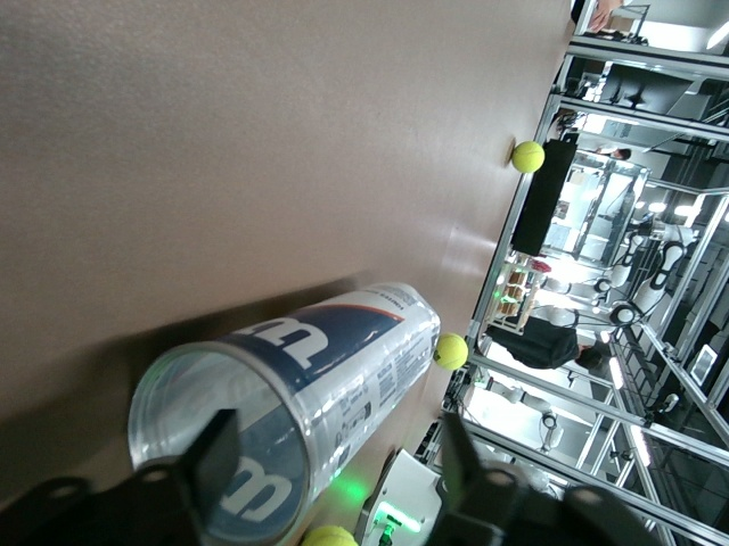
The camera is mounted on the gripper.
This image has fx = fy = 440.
The can seen at (330, 364) sits 177 millimetres from the camera.
The range from the camera to pixel (134, 344) is 150 millimetres.
Measured from the camera, the farther of pixel (228, 135) and pixel (448, 101) is pixel (448, 101).
Of pixel (449, 259) and pixel (296, 402), the one farther from the camera is pixel (449, 259).
The distance between the lens and pixel (285, 457) is 166 millimetres.
Pixel (104, 488) is at a depth of 159 millimetres.
